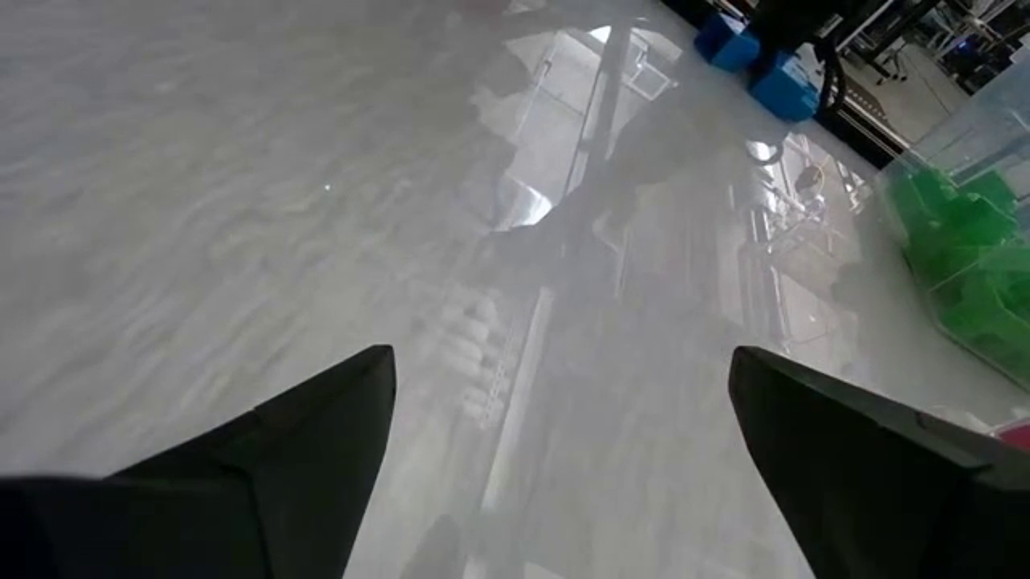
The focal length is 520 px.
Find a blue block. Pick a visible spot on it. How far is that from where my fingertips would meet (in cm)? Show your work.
Where the fingertips would meet: pixel (561, 380), depth ≈ 10.9 cm
Blue block: pixel (784, 90), depth ≈ 46.6 cm
Forward = object depth - fingertip depth = 46.6 - 10.9 = 35.7 cm
Right of the fingertips ≈ 23.6 cm
Down from the fingertips ≈ -19.9 cm
Distance = √(forward² + right² + down²) = √(35.7² + 23.6² + (-19.9)²) = 47.2 cm
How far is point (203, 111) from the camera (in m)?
0.18
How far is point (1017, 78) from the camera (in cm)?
41.5
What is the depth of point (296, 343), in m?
0.15
